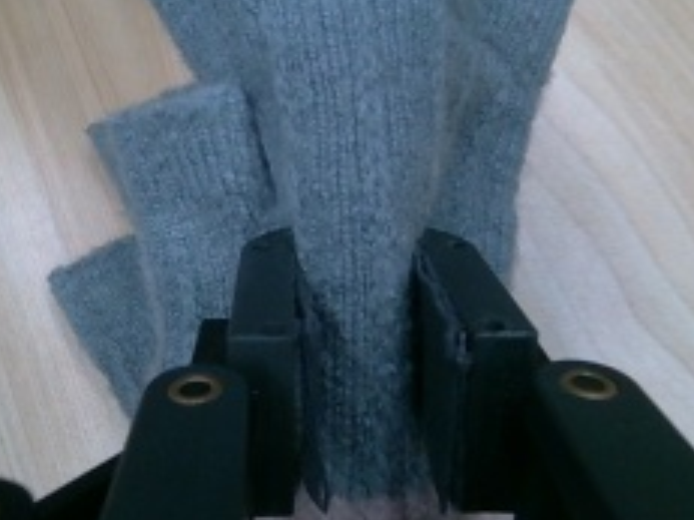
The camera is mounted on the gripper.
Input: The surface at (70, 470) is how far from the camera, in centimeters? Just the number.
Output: 17.9
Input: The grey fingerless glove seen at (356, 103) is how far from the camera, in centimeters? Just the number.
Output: 9.3
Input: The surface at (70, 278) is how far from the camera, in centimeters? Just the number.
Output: 17.8
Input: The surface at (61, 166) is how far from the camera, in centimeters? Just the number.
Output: 19.9
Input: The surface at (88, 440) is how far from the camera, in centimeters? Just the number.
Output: 18.1
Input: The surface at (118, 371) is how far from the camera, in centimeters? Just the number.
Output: 17.5
